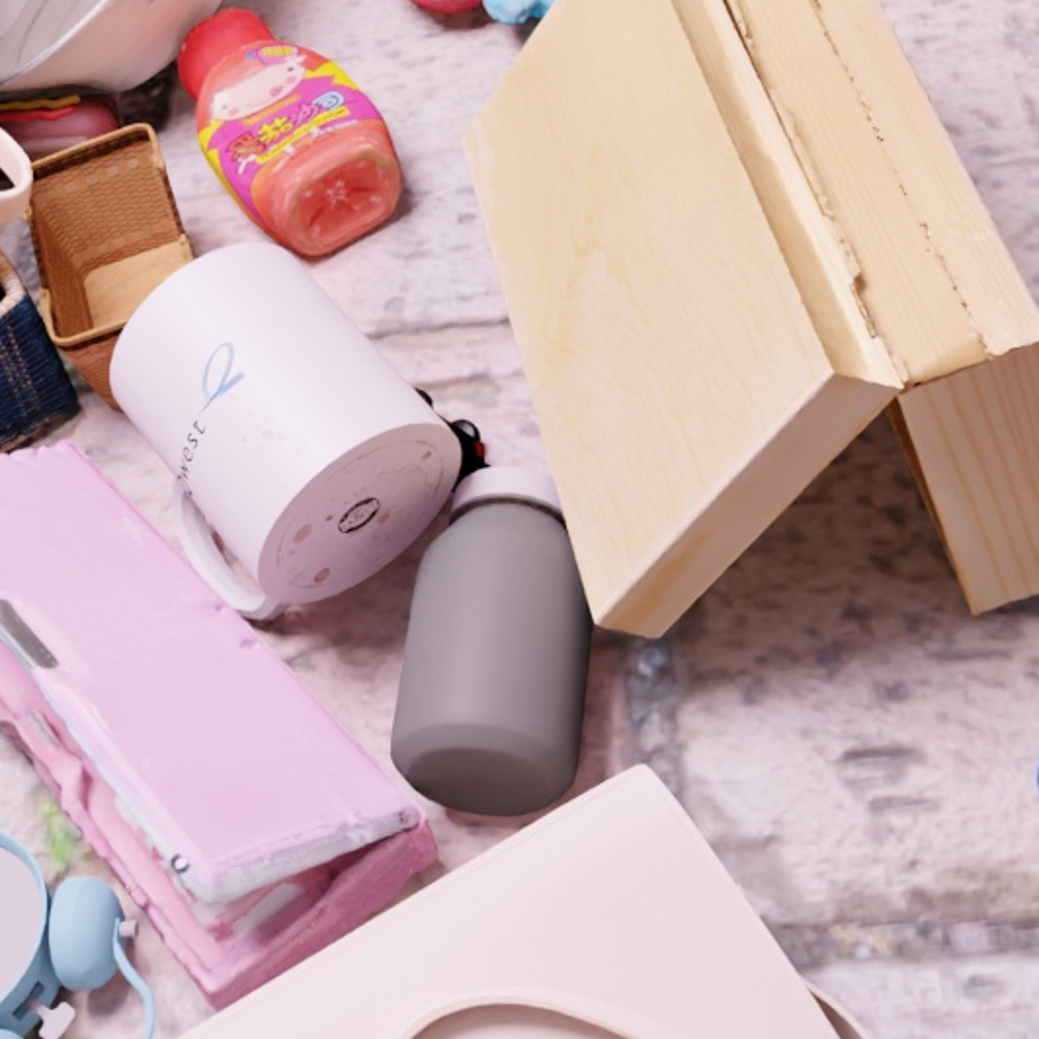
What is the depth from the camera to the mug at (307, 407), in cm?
63.4
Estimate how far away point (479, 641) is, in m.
0.56
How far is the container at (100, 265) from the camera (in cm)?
74.5
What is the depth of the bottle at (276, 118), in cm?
79.0
